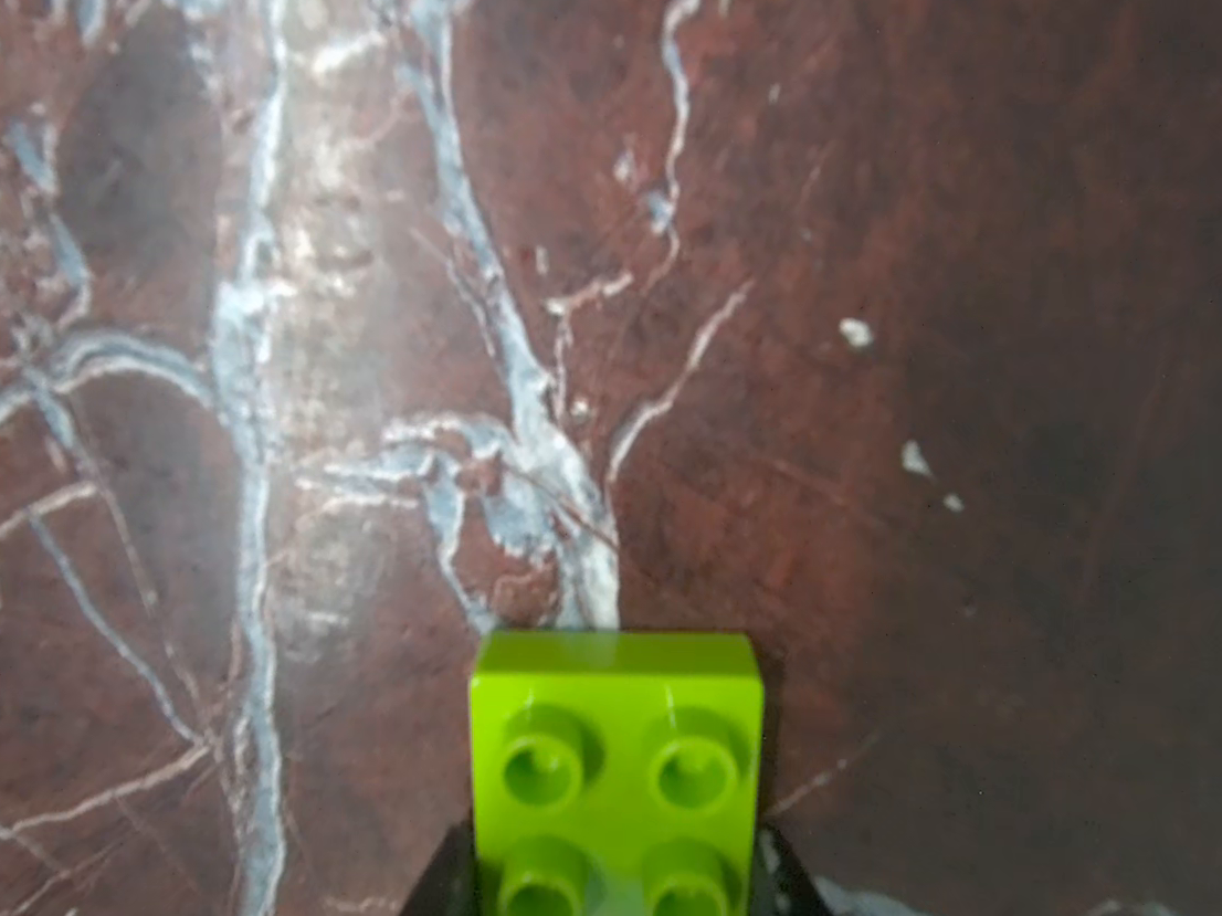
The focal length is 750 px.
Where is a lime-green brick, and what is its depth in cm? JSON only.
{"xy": [613, 723], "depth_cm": 8.0}
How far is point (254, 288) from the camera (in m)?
0.081
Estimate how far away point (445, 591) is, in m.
0.089
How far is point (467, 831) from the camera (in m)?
0.090
